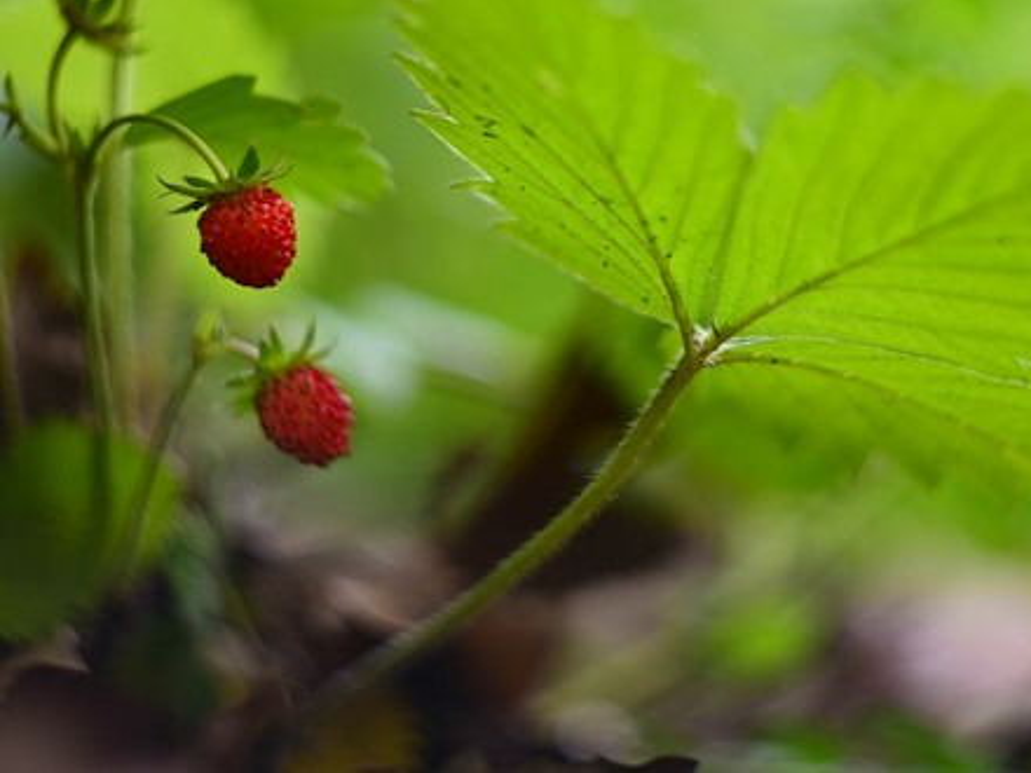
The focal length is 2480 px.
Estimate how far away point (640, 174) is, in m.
0.254
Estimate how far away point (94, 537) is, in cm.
29.4
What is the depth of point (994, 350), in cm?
26.0
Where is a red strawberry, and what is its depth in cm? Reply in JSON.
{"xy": [305, 413], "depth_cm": 26.8}
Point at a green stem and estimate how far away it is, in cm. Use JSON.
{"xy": [120, 167], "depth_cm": 30.6}
